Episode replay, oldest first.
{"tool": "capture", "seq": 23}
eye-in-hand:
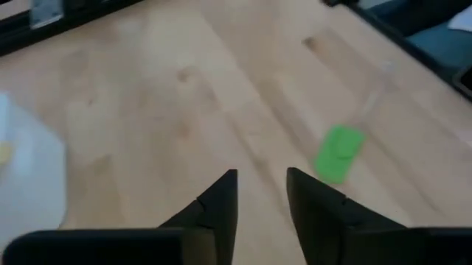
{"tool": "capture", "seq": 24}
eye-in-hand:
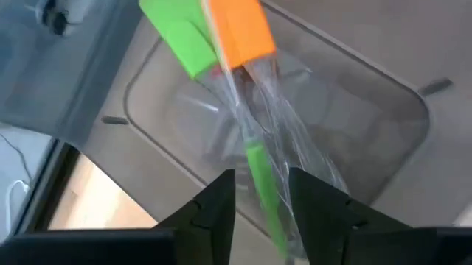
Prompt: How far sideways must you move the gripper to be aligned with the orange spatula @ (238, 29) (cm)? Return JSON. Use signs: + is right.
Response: {"right_cm": -1.0}

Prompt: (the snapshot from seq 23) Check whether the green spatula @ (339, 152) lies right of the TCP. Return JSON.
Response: {"estimate": true}

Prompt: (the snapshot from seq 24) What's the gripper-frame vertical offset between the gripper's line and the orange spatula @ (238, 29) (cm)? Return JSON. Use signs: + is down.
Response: {"down_cm": -6.6}

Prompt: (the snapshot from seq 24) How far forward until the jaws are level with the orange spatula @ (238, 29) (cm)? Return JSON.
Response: {"estimate_cm": 5.6}

